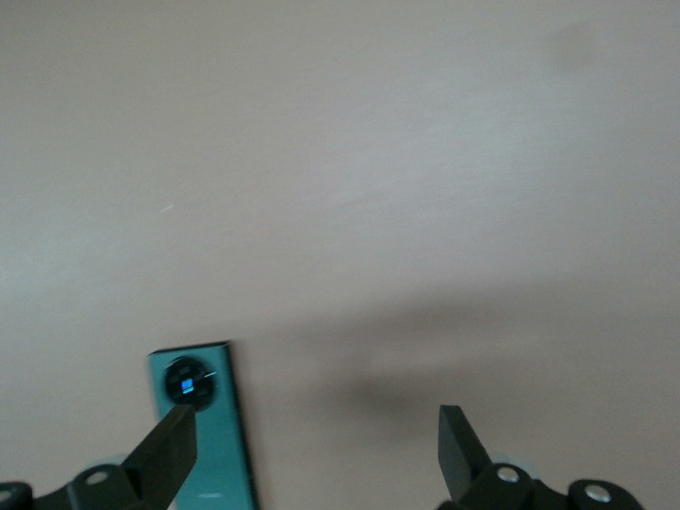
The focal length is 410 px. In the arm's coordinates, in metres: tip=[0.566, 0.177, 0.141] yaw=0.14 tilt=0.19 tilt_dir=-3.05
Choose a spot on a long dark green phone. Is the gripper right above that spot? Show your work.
Long dark green phone: at (192, 374)
Where the gripper would land: (366, 326)
Gap right in the picture ~ -0.138 m
Gap up in the picture ~ -0.038 m
Picture right, in the arm's axes = (cos(yaw), sin(yaw)) = (cos(0.14), sin(0.14)) = (0.990, 0.140)
Picture up, in the arm's axes = (-sin(yaw), cos(yaw)) = (-0.140, 0.990)
Move = gap right * picture right + gap up * picture up = -0.138 * (0.990, 0.140) + (-0.038) * (-0.140, 0.990) = (-0.131, -0.057) m
Target = tip + move = (0.566, 0.177) + (-0.131, -0.057) = (0.435, 0.120) m
Distance to move = sqrt((-0.131)**2 + (-0.057)**2) = 0.143 m
Lined up (within 0.02 m)? 0.143 >= 0.02, so no
